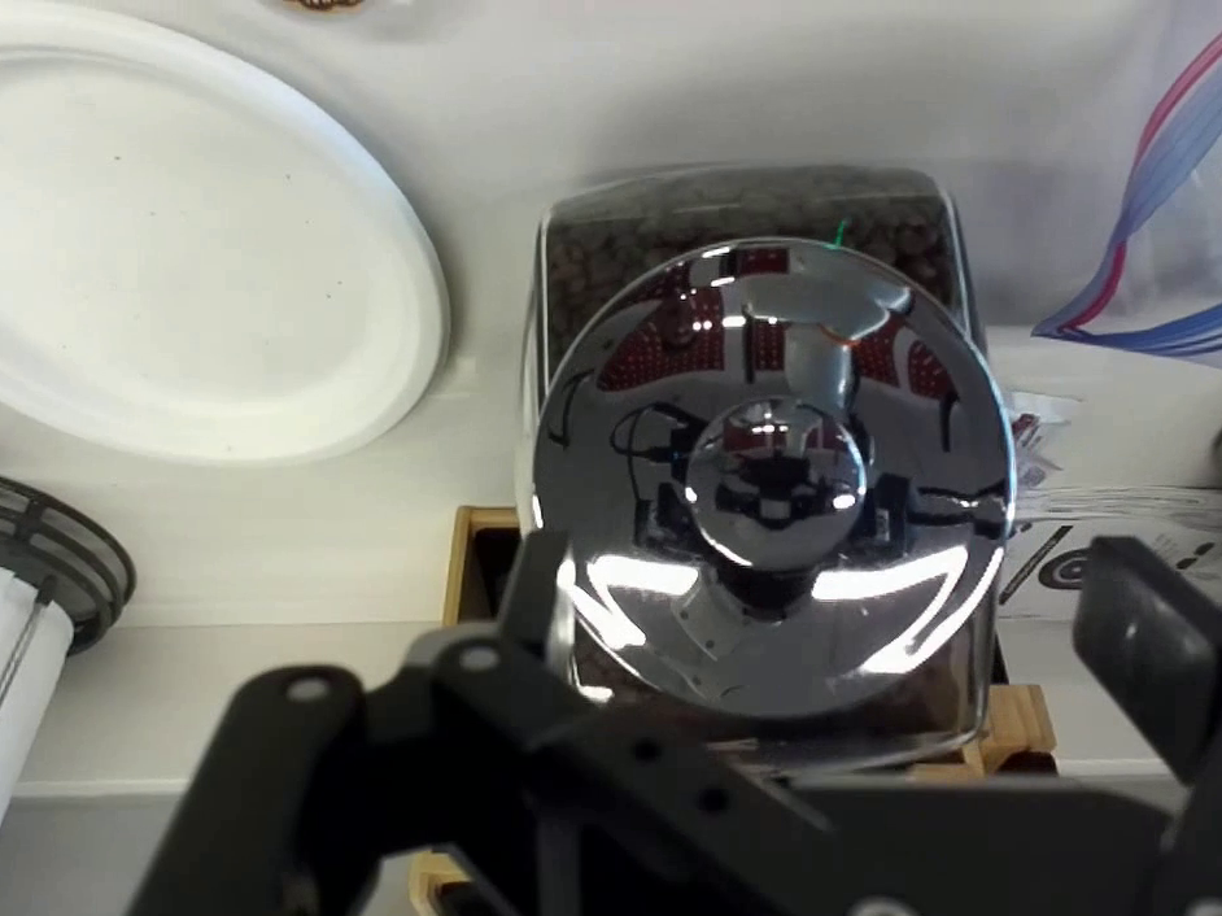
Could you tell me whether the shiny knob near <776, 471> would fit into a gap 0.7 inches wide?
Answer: No
